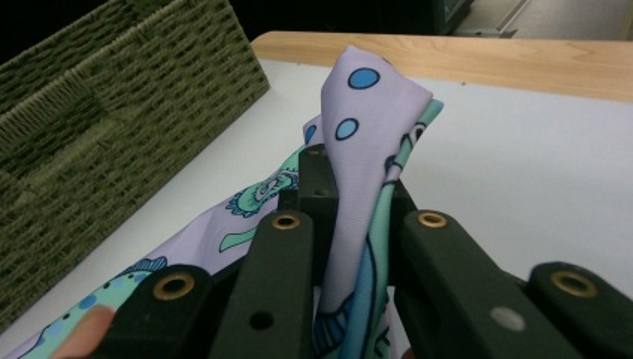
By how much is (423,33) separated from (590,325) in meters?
1.614

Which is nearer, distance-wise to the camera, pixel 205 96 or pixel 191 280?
pixel 191 280

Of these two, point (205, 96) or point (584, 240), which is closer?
point (584, 240)

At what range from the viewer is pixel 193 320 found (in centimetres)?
5.3

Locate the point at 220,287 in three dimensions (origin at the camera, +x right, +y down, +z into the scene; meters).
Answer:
(-0.019, 0.022, 0.066)

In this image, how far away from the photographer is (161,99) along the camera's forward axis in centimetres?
29.2

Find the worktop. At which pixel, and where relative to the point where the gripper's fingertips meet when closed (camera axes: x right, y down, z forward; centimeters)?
(484, 63), offset (15.0, -11.6, 19.3)

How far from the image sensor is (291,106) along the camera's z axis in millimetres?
333

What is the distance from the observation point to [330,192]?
0.277ft

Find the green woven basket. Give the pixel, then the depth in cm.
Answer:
(112, 96), 26.3 cm

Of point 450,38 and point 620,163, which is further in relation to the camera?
point 450,38

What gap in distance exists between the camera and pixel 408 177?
0.222 metres

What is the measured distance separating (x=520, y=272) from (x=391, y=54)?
11.21 inches

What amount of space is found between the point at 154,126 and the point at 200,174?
2.32 inches

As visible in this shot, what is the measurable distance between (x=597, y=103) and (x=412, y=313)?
0.729ft

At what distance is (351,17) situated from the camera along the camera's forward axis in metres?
1.341

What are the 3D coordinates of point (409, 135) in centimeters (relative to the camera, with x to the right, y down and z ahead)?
(2.6, -1.2, 9.0)

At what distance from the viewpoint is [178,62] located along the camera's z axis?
29.3 centimetres

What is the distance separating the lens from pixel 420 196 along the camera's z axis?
0.683 feet

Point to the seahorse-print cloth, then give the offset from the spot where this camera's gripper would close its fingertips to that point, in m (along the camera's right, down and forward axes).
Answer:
(366, 141), offset (0.005, -0.017, -0.021)
